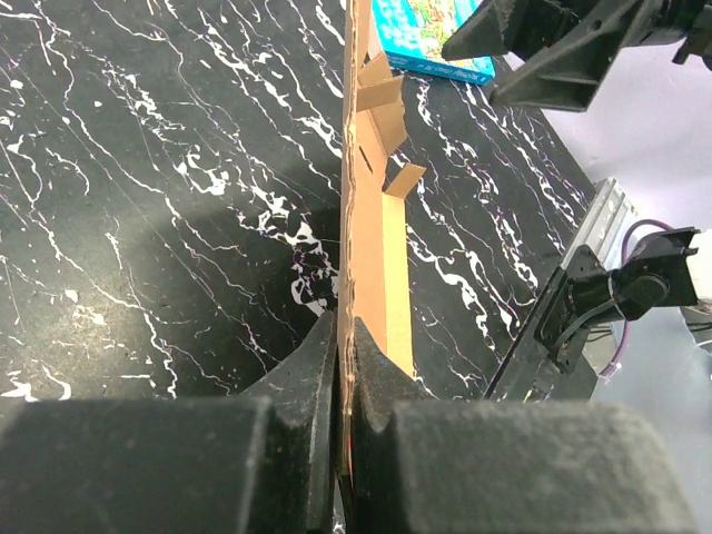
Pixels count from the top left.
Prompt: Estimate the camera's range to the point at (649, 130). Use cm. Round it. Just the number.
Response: 65

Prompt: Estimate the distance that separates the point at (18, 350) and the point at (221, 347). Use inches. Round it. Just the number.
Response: 5

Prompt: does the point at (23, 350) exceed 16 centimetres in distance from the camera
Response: yep

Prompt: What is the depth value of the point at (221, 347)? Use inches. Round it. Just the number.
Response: 13

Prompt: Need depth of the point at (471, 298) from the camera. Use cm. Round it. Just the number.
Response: 47

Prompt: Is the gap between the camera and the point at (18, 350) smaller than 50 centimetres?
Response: yep

